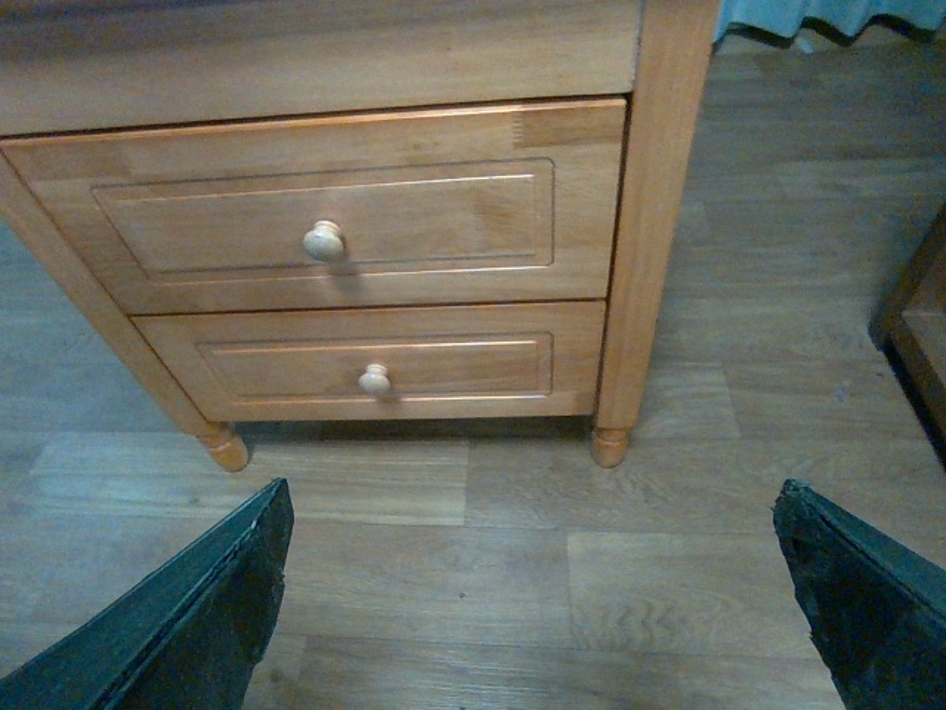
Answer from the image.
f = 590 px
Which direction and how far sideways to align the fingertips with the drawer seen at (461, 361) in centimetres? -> 1.9 centimetres left
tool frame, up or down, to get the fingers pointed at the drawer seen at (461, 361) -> down
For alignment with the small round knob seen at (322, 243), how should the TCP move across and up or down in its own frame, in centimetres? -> 10.4 centimetres left, then 5.2 centimetres down
